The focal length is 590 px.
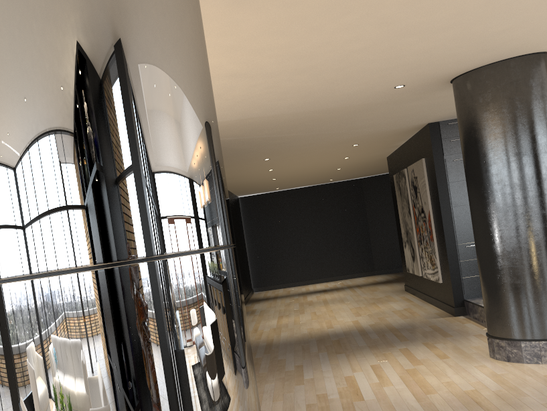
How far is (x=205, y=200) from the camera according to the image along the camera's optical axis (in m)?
1.04

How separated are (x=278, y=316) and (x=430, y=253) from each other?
3.13 metres

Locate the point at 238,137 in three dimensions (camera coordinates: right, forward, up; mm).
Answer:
(-423, 7195, 817)

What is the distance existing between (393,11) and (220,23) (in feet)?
3.52

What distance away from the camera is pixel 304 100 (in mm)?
5778

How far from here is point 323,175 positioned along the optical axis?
1423 centimetres

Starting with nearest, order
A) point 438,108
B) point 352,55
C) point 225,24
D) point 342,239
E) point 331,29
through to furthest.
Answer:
point 225,24, point 331,29, point 352,55, point 438,108, point 342,239

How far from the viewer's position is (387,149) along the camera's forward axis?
10841 mm

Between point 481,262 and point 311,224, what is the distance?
1091 cm

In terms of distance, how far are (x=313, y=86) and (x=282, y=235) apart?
11514mm

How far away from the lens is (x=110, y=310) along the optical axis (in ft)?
2.85

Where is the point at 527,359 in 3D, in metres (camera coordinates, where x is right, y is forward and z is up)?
(2.32, 5.41, -1.41)

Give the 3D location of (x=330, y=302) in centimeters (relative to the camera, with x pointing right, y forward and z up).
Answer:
(115, 1189, -196)

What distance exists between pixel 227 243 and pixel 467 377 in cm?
473

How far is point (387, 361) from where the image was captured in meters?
6.22

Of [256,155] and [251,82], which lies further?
[256,155]

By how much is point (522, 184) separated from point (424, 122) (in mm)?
3116

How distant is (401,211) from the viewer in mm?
11201

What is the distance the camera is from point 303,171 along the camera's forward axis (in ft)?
41.2

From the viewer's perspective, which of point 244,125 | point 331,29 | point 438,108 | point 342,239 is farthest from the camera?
point 342,239

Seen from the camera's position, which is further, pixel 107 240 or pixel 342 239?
pixel 342 239

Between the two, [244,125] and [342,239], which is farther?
[342,239]

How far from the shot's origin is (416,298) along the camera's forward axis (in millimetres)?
10782
